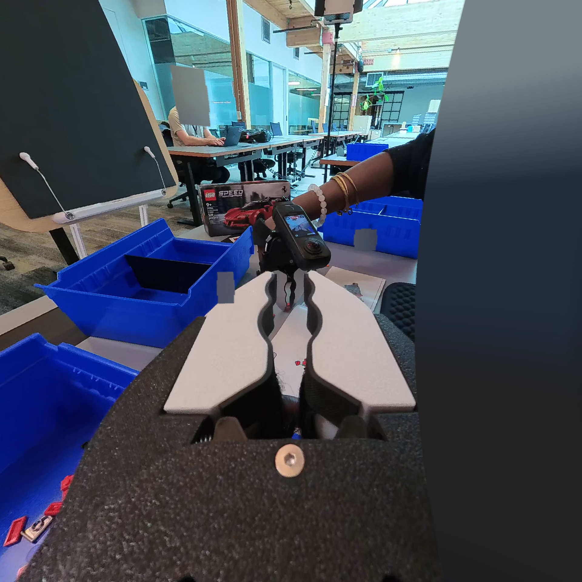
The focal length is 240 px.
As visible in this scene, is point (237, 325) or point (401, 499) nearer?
point (401, 499)

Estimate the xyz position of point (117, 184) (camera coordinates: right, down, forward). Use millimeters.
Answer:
(-330, -203, 465)

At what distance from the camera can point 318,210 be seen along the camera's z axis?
0.417m

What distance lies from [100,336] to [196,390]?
42.4 cm

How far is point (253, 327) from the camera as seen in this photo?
0.089 meters

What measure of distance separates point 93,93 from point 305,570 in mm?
657

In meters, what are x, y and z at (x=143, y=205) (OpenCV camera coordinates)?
(-0.331, -0.192, 0.548)

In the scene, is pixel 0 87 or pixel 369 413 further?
pixel 0 87

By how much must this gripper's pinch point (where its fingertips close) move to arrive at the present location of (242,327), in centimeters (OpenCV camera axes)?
(-1.7, 2.2, -5.5)

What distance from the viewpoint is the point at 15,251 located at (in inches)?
87.77

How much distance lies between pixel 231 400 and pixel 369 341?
48 mm

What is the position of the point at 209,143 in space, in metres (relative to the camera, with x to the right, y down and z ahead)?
(-0.944, -1.704, 2.822)

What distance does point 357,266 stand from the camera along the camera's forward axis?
0.599 metres

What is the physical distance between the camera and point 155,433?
0.058 m

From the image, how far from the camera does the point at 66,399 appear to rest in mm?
269

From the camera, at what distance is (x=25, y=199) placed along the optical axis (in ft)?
1.170

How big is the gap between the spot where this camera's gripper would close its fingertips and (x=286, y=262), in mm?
245

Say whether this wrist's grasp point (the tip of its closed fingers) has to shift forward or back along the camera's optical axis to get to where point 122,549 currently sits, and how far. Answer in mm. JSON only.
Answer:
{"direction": "back", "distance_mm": 105}

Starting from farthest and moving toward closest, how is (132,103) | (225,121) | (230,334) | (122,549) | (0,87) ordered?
(225,121), (132,103), (0,87), (230,334), (122,549)

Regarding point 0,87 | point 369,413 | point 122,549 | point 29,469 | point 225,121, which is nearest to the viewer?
point 122,549

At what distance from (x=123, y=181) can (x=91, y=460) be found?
0.564 metres

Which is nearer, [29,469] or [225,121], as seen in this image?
[29,469]

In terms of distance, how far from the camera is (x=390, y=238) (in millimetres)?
633

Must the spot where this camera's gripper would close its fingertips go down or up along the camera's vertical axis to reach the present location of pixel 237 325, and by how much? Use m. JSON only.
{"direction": "down", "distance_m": 0.022}

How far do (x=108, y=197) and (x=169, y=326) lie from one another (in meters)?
0.304

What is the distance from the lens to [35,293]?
1.680 m

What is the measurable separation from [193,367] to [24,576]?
0.044m
